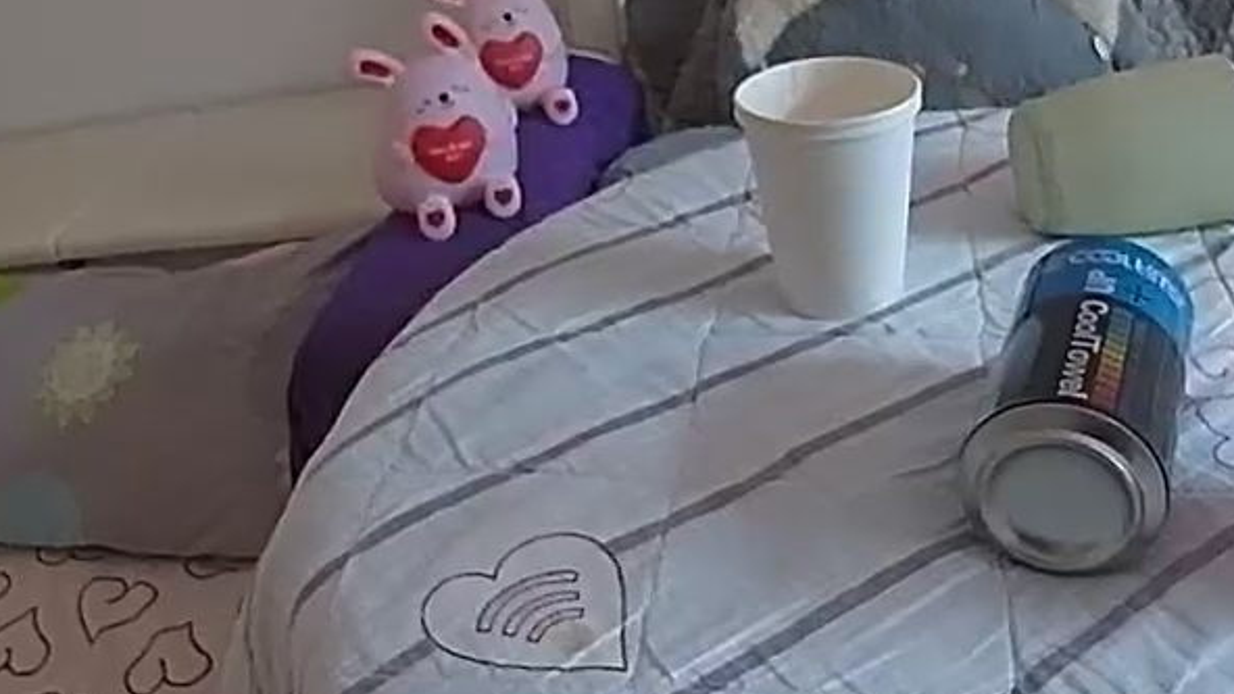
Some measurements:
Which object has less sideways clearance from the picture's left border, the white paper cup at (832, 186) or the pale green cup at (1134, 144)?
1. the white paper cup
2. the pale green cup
1
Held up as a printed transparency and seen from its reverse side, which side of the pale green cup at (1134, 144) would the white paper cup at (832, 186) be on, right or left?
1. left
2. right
2
